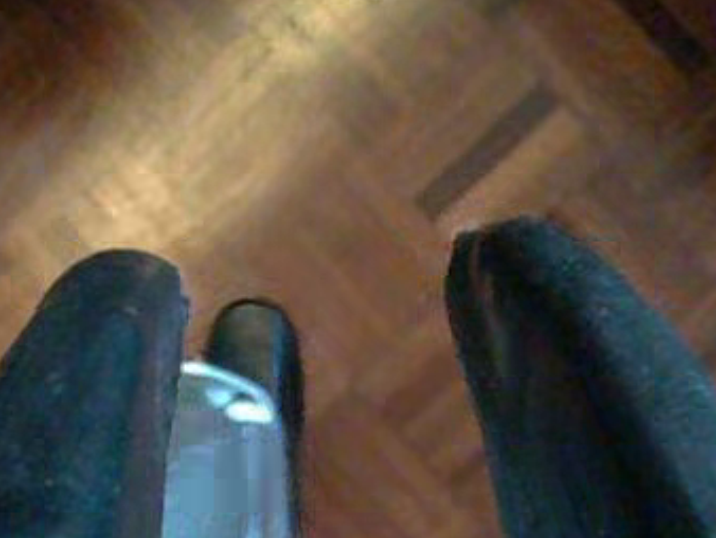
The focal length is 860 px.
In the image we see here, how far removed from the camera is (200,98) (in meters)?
0.64

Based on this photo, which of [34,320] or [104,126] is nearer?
[34,320]

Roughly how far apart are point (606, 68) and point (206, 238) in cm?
31.7

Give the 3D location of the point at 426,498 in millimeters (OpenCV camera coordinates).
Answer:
(53, 179, 658)

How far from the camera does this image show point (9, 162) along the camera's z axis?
25.45 inches

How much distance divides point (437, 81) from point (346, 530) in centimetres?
35.0

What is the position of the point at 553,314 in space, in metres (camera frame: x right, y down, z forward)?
(0.017, 0.004, 0.074)

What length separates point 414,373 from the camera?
65.2cm

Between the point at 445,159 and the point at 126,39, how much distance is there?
252 millimetres

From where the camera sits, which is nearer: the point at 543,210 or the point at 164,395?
the point at 164,395

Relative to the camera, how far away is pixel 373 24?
0.64 meters

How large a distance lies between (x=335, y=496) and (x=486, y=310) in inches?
23.67

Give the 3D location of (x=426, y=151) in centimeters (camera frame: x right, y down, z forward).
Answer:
(4.9, -8.5, 64.2)

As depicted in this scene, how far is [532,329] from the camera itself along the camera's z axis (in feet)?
0.25

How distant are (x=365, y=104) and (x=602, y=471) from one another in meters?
0.59

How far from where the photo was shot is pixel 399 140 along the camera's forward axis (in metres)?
0.64

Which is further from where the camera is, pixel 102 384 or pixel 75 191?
pixel 75 191

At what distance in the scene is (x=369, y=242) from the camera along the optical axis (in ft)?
2.12

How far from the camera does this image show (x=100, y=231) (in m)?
0.65

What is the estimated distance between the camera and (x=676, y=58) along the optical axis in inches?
24.93

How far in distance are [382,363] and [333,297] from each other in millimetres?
62
